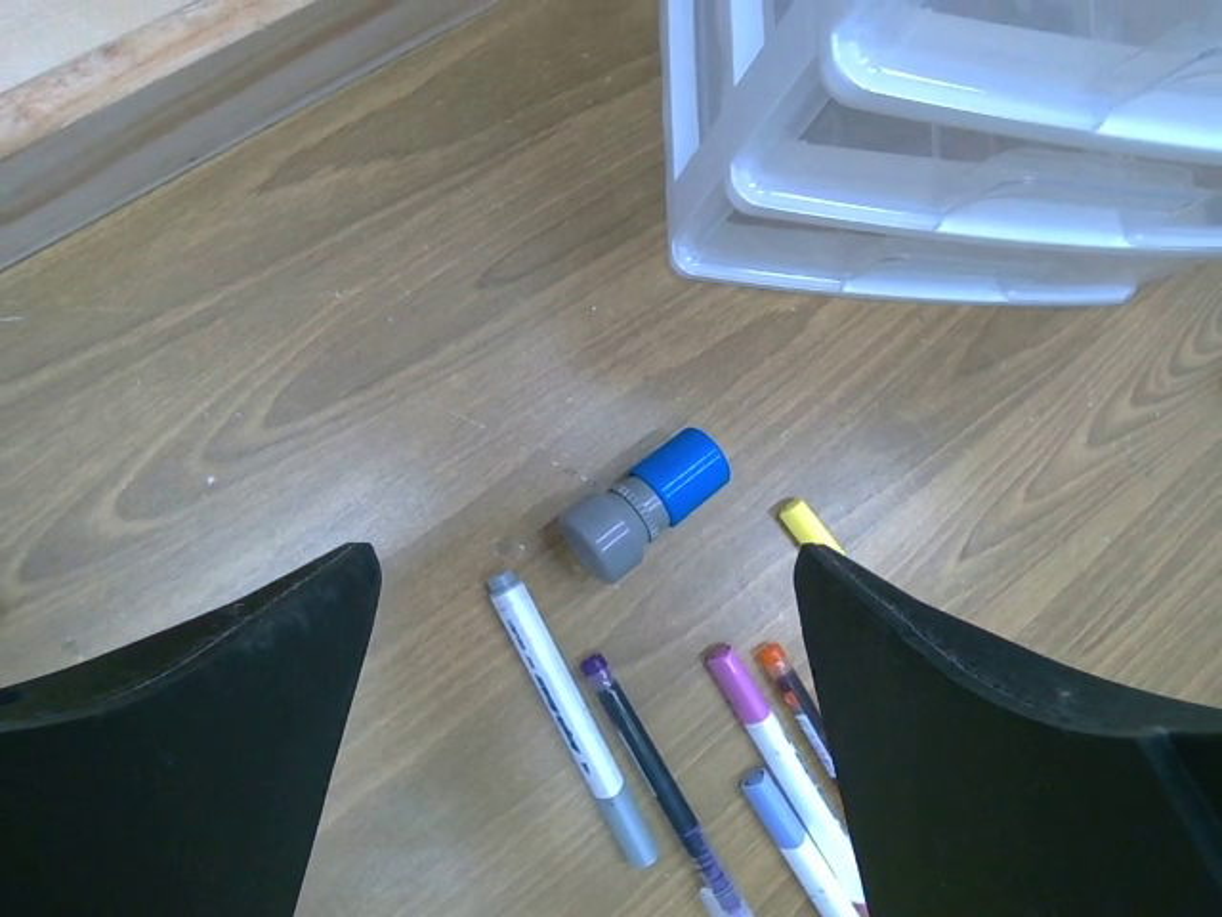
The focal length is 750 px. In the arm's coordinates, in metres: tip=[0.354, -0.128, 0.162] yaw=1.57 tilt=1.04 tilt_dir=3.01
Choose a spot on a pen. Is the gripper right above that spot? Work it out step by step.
Pen: pixel (506, 591)
Going straight down, the gripper lands at: (518, 572)
Error right in the image: about -0.005 m
Error up in the image: about -0.007 m
Image right, in the arm's axes = (cos(yaw), sin(yaw)) = (cos(1.57), sin(1.57)) = (0.001, 1.000)
Image up, in the arm's axes = (-sin(yaw), cos(yaw)) = (-1.000, 0.001)
Move = error right * image right + error up * image up = -0.005 * (0.001, 1.000) + (-0.007) * (-1.000, 0.001) = (0.007, -0.005) m
Target = tip + move = (0.354, -0.128) + (0.007, -0.005) = (0.361, -0.133) m
Distance to move = sqrt(0.007^2 + (-0.005)^2) = 0.009 m
Lined up (within 0.02 m)? 0.009 < 0.02, so yes
